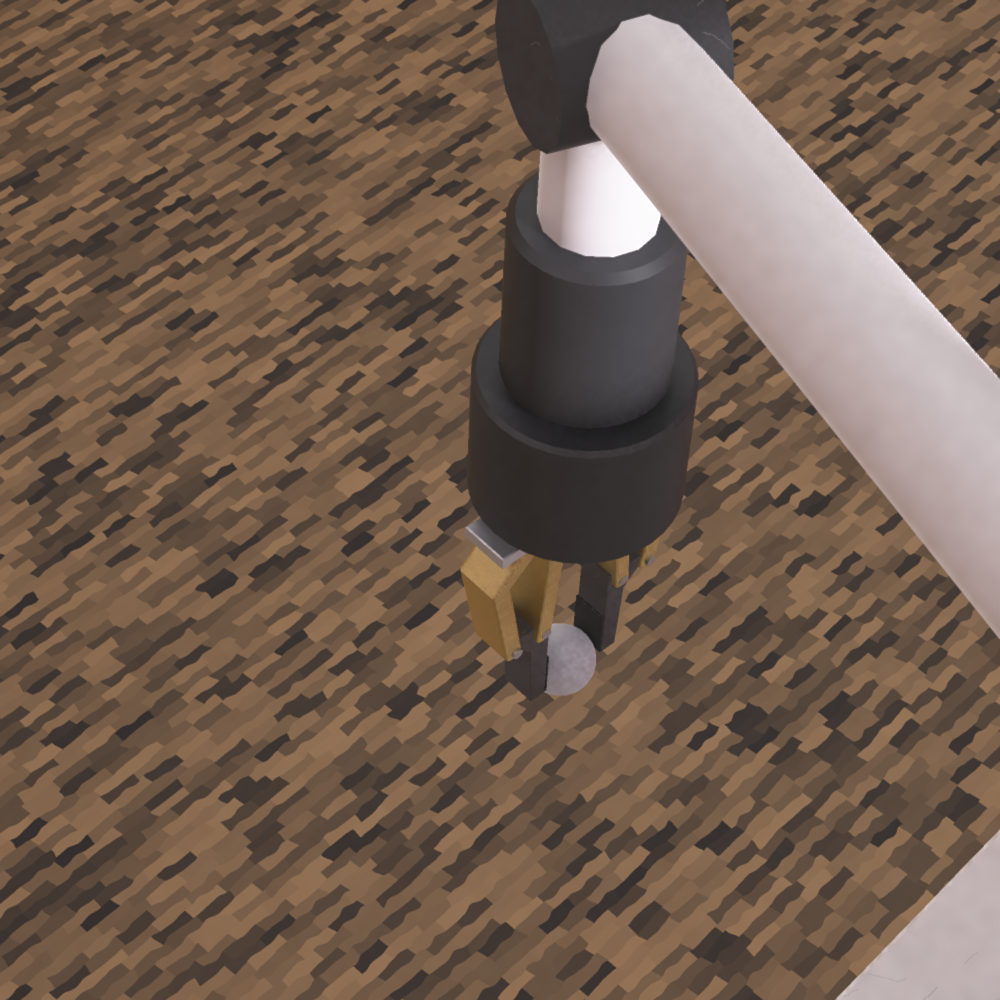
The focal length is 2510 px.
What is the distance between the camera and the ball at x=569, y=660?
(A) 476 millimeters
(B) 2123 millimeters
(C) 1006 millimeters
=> (C) 1006 millimeters
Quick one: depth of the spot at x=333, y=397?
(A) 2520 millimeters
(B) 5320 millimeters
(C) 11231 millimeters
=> (A) 2520 millimeters
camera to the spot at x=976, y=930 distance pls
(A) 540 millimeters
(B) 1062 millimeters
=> (B) 1062 millimeters
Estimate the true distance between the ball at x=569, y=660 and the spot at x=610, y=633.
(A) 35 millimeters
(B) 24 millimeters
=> (B) 24 millimeters
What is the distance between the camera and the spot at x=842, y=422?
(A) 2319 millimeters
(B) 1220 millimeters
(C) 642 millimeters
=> (C) 642 millimeters
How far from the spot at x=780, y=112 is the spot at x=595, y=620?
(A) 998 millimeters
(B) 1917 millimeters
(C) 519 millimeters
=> (B) 1917 millimeters
